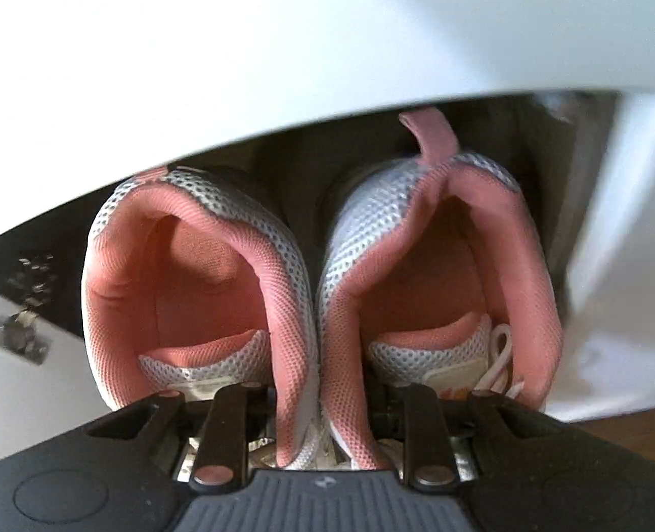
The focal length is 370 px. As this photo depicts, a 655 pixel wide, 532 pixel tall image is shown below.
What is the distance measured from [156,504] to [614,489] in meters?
0.077

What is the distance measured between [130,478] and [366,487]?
1.62 inches

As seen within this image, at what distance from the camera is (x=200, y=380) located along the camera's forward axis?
0.112 metres

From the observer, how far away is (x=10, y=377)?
0.233 metres

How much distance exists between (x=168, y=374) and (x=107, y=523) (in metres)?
0.076

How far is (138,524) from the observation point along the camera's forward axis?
1.63 inches

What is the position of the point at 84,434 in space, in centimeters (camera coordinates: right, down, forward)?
(-5.3, 3.6, 6.3)

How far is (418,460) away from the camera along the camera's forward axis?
61mm

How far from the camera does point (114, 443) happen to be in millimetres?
60

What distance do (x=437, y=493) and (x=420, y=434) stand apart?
19 mm

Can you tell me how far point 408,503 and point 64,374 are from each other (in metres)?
0.368

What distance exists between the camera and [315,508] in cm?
5.0

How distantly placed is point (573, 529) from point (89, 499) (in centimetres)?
7.7

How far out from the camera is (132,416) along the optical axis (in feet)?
0.250

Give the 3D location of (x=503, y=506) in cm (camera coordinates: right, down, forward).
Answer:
(2.8, 3.8, 4.6)

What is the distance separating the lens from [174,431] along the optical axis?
0.075 m

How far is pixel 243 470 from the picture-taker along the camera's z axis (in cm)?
5.9

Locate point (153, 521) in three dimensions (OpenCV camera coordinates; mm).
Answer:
(-26, 38, 43)
